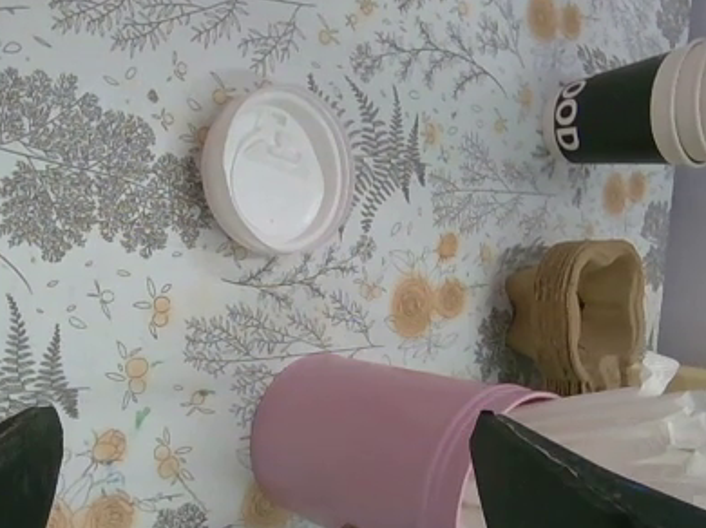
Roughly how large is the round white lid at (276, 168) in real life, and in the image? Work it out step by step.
Real size ≈ 9.0 cm
Edges: (276, 87), (276, 252)
Size in pixels = 252 − 87 = 165 px
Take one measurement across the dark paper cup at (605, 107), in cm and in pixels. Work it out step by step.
Real size ≈ 6.5 cm
Edges: (605, 73), (605, 161)
Size in pixels = 161 − 73 = 88 px
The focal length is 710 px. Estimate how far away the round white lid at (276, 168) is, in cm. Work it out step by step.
Depth = focal length × real size ÷ size in pixels = 710 × 9.0 ÷ 165 = 38.7 cm
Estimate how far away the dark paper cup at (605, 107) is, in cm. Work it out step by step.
Depth = focal length × real size ÷ size in pixels = 710 × 6.5 ÷ 88 = 52.4 cm
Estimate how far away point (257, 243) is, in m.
0.384
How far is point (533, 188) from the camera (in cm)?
57.2
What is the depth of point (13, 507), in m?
0.124
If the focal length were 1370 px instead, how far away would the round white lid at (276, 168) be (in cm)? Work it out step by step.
Depth = focal length × real size ÷ size in pixels = 1370 × 9.0 ÷ 165 = 74.7 cm
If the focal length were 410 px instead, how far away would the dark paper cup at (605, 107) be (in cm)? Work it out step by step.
Depth = focal length × real size ÷ size in pixels = 410 × 6.5 ÷ 88 = 30.3 cm
